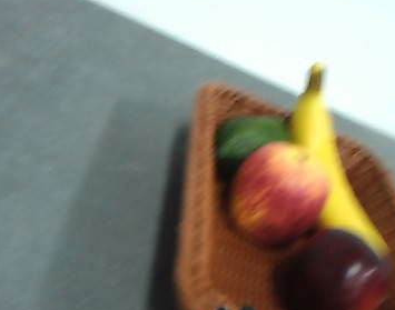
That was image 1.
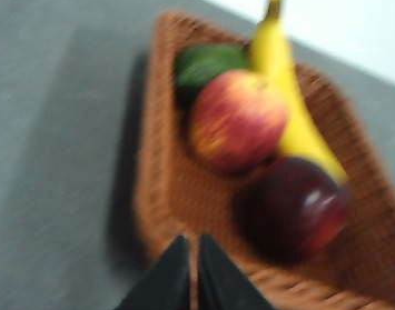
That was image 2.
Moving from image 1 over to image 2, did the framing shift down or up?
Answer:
Down.
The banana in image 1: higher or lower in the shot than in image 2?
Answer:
Lower.
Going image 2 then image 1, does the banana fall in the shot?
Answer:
Yes.
